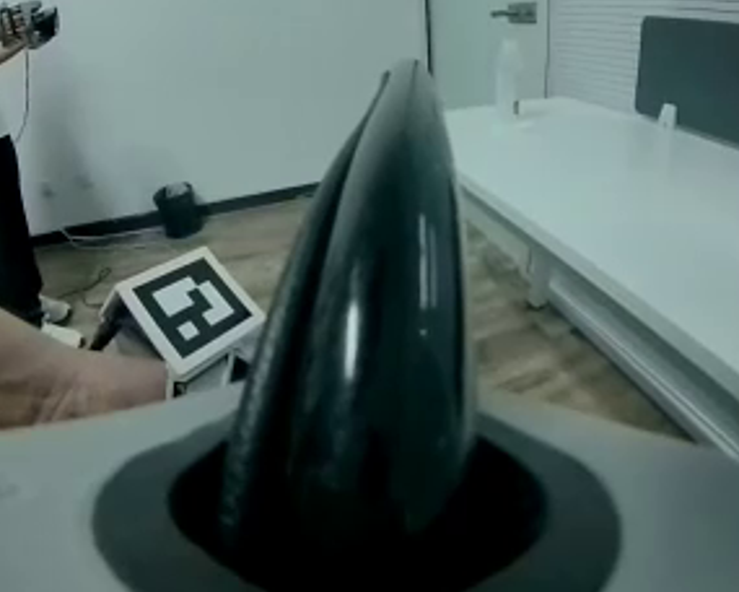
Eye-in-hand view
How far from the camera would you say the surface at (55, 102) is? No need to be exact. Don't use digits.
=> five feet
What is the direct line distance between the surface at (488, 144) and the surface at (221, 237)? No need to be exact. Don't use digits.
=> five feet
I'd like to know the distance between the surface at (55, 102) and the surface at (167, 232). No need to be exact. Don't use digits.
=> three feet
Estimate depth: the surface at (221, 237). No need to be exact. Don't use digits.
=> seven feet
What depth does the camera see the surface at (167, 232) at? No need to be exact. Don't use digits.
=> seven feet
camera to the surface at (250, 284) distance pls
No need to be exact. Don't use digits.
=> six feet
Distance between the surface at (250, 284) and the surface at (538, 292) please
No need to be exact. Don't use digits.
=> four feet
